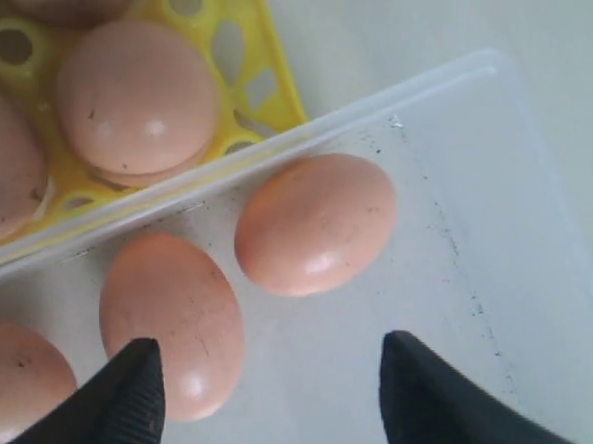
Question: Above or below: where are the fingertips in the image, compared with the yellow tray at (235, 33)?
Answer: Below.

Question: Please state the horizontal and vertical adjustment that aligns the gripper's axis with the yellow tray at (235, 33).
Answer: 1.0 centimetres to the left and 7.5 centimetres up.

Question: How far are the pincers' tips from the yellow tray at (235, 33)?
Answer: Approximately 11.1 centimetres.

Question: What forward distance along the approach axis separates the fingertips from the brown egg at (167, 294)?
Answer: Approximately 3.2 centimetres.

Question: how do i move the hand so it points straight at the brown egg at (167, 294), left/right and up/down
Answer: 2.9 centimetres to the left and 0.4 centimetres up.

